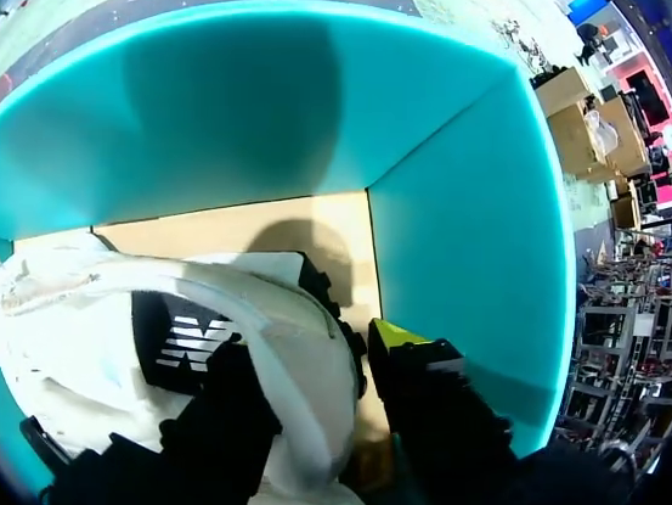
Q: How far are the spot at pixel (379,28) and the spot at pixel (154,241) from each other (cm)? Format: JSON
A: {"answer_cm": 17.1}
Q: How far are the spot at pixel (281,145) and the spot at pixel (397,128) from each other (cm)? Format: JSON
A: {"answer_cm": 4.4}
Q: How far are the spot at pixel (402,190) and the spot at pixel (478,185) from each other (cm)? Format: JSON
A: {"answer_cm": 5.5}
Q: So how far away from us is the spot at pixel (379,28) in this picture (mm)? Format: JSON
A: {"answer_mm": 38}
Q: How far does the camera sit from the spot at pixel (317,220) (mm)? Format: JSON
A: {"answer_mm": 168}
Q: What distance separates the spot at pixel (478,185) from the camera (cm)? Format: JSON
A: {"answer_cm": 7.7}
